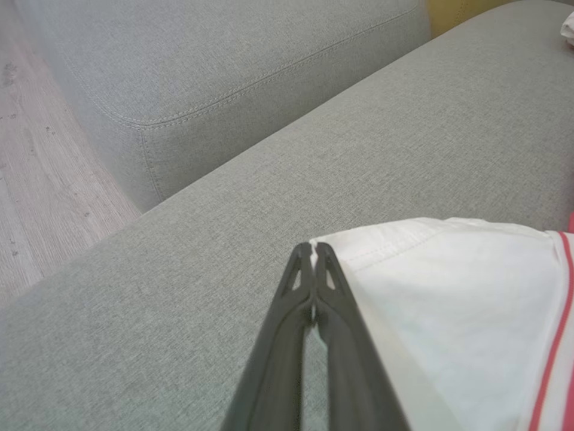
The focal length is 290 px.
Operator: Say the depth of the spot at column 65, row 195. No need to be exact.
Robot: That's 71 cm.
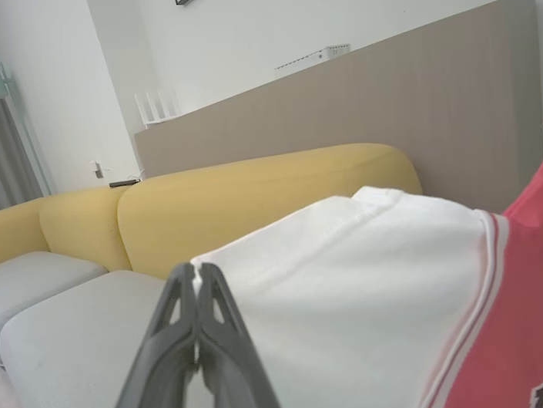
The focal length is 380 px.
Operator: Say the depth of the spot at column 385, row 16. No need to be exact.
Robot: That's 119 cm.
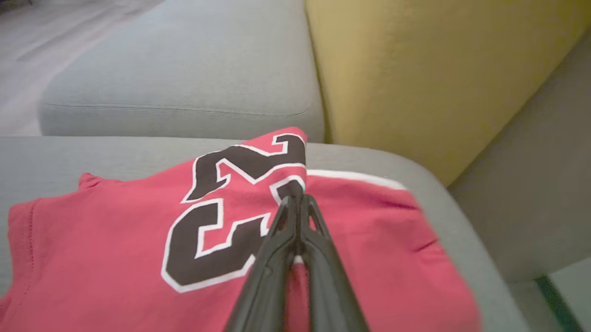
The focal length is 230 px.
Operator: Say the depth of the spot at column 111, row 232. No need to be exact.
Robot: That's 16 cm.
